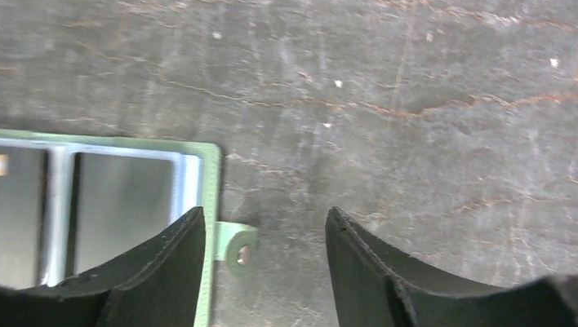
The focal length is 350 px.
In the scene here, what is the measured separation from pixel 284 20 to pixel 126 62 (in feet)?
0.29

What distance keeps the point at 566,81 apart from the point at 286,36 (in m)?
0.16

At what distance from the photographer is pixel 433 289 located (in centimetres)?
6.7

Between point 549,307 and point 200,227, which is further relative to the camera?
point 200,227

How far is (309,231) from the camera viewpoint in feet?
0.64

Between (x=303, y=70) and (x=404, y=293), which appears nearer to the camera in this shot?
(x=404, y=293)

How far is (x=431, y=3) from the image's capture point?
0.667ft

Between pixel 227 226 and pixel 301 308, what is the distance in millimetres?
62

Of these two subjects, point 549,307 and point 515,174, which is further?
point 515,174

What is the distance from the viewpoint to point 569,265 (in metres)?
0.21

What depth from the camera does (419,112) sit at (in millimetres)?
202

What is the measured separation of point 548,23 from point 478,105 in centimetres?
6.1

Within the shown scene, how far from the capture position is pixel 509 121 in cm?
20.6

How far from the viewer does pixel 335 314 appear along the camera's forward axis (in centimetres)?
19.7

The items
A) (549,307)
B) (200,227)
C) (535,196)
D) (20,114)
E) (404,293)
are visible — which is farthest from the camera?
(535,196)

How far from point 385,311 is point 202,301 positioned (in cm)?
14.1

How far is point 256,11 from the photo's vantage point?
0.644 ft

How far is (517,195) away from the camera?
205 millimetres

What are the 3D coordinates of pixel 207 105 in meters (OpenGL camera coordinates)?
(-0.045, 0.032, -0.194)

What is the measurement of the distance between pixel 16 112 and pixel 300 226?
0.555 feet

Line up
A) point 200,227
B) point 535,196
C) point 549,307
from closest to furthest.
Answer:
1. point 549,307
2. point 200,227
3. point 535,196

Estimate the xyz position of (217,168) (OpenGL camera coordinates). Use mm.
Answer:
(-40, -3, -193)

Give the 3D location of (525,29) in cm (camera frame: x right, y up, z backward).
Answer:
(13.3, 7.5, -20.7)
